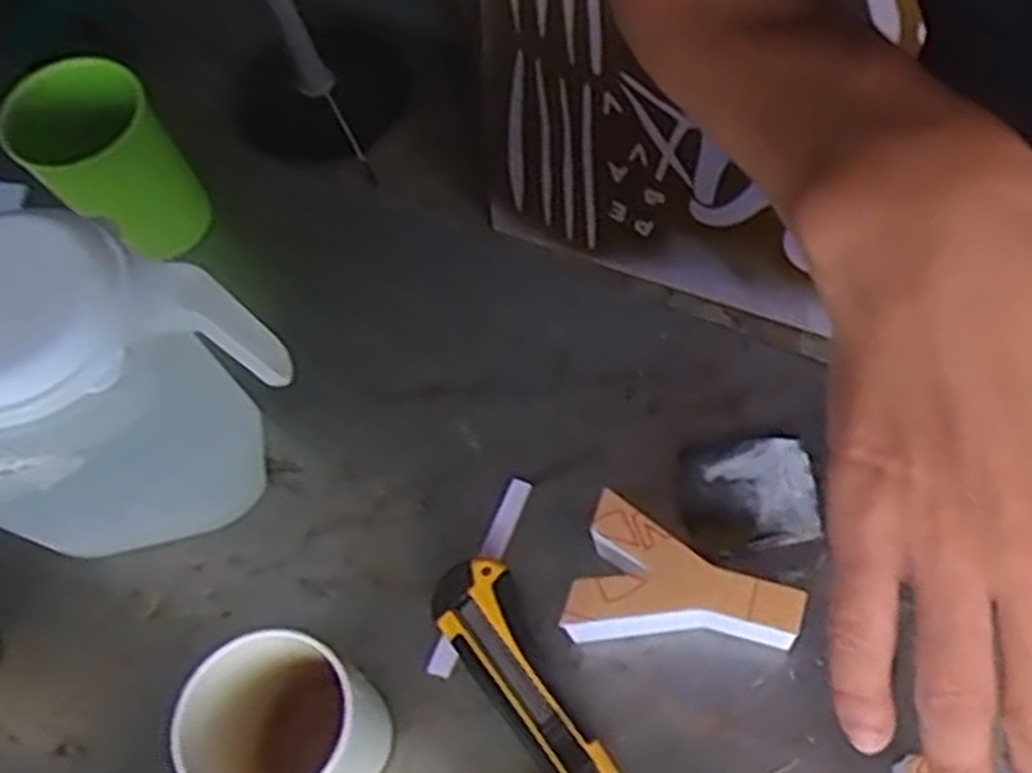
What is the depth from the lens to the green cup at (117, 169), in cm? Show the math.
Edges: (24, 75), (208, 231)
Actual size across the view ~ 13.6 cm
Size in pixels = sqrt((208 - 24)**2 + (231 - 75)**2) = 241 px
Focal length ~ 1000 px
Distance = focal length * actual size / size in pixels = 1000 * 13.6 / 241 = 56.4 cm
